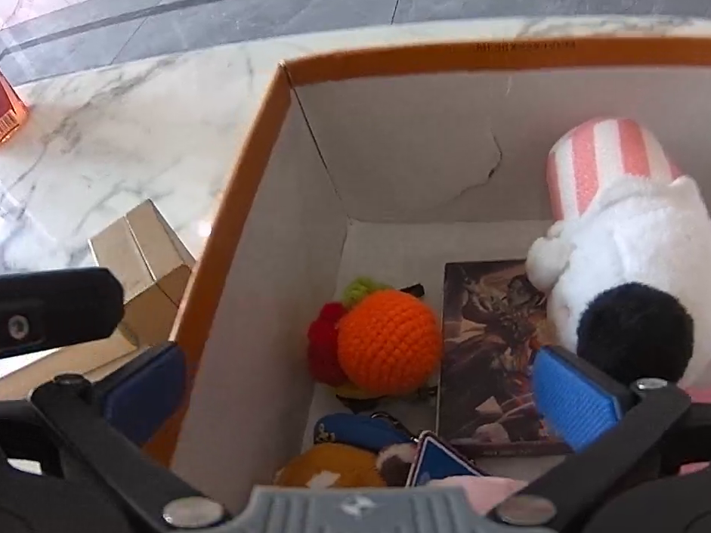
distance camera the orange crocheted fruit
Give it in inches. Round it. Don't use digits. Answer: Eight inches.
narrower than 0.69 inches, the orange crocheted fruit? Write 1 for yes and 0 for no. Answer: 0
